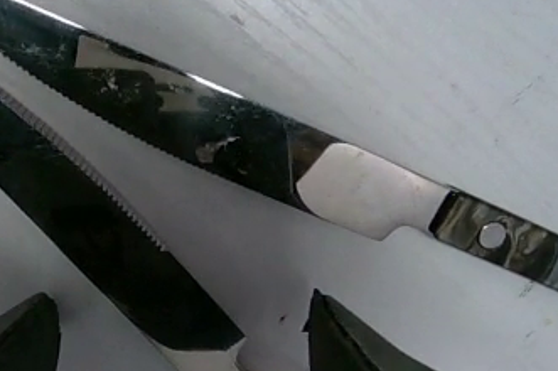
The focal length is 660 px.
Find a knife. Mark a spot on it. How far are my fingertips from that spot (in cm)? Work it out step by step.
Where the fingertips would meet: pixel (181, 308), depth: about 14.9 cm
Knife: pixel (181, 113), depth: about 13.7 cm
Forward = object depth - fingertip depth = 13.7 - 14.9 = -1.2 cm
Right of the fingertips: about 0.0 cm
Down from the fingertips: about -4.2 cm
Distance = sqrt(forward^2 + right^2 + down^2) = sqrt((-1.2)^2 + 0.0^2 + (-4.2)^2) = 4.4 cm
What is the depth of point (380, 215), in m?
0.150
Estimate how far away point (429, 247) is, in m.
0.155
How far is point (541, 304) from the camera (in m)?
0.164
